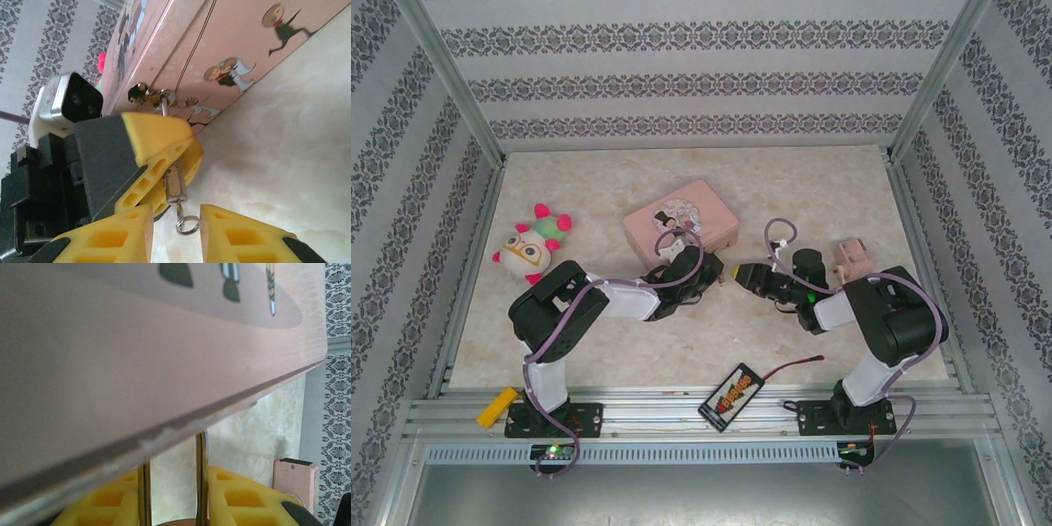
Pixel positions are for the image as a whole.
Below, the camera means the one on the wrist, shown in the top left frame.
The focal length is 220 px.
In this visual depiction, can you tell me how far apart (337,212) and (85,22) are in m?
0.821

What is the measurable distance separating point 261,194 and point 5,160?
0.741 metres

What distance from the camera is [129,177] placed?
0.105 m

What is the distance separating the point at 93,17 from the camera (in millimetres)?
717

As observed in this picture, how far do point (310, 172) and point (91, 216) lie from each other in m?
0.113

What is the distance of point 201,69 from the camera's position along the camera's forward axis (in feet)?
0.458

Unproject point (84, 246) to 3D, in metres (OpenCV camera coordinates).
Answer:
(-0.026, 0.032, 0.060)

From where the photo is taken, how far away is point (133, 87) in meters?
0.146

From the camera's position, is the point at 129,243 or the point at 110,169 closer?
the point at 129,243

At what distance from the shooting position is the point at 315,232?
0.104 m

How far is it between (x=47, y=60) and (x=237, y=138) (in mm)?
709

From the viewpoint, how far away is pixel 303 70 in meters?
0.129

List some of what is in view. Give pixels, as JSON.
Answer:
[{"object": "key", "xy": [187, 224]}]

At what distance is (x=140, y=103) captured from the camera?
0.160 m

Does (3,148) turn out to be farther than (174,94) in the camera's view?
Yes

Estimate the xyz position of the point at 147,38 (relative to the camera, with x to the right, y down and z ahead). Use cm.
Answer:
(-1.6, -5.5, 12.4)

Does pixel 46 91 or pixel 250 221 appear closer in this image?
pixel 250 221

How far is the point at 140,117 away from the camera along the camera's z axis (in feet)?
0.397
